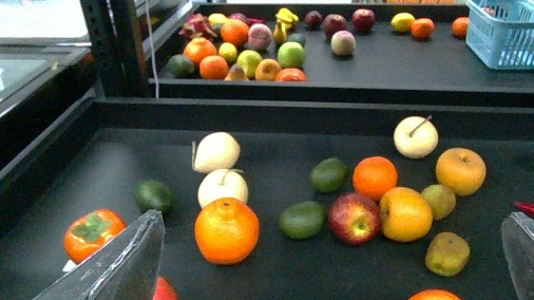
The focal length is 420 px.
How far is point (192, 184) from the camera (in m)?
0.825
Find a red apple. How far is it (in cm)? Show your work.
Position in the image: (354, 212)
Endpoints: (347, 194), (363, 242)
Size in pixels = √((363 − 347)² + (242 − 194)²) = 51 px
Real size ≈ 8.1 cm
Distance = focal length × real size ÷ size in pixels = 420 × 8.1 ÷ 51 = 66.7 cm
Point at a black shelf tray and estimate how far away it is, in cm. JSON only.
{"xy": [321, 299], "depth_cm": 59.8}
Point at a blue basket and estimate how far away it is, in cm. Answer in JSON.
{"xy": [509, 40], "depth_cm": 137.2}
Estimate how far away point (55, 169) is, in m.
0.839
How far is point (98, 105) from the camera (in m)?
0.988
